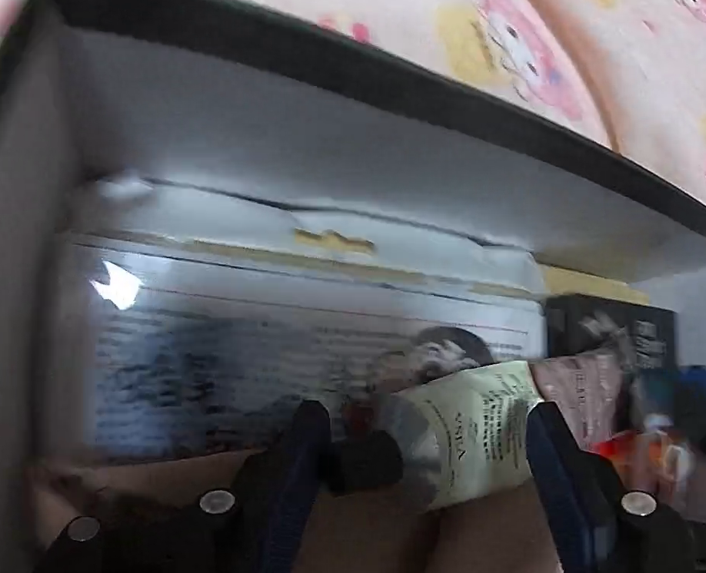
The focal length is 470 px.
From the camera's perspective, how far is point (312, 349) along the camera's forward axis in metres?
0.136

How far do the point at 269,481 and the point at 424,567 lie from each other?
6.5 cm

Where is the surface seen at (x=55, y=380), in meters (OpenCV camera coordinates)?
(-0.080, 0.024, 0.107)

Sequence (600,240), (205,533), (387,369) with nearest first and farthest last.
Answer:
(205,533) < (387,369) < (600,240)

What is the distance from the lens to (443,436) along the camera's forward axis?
114 mm

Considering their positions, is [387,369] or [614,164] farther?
[387,369]

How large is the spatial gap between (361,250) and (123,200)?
77 millimetres

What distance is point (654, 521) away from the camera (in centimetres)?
6.3

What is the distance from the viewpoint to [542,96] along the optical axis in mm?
220

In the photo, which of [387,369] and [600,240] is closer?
[387,369]

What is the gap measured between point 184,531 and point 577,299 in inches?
6.66

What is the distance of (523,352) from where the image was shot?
17.1 centimetres

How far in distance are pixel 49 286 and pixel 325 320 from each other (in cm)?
8.2

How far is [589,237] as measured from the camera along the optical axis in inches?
6.45

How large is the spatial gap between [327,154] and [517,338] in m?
0.100

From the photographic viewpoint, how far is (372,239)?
0.513ft

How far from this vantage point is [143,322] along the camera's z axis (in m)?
0.119

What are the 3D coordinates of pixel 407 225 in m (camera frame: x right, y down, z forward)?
(0.019, -0.021, 0.162)

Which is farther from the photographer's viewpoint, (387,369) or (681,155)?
(681,155)

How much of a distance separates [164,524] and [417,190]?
11.1 cm

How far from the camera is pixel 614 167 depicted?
117mm

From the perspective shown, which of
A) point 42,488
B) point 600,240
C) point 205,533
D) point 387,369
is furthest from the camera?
point 600,240

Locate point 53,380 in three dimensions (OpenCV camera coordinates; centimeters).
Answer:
(-8.1, 2.4, 10.6)
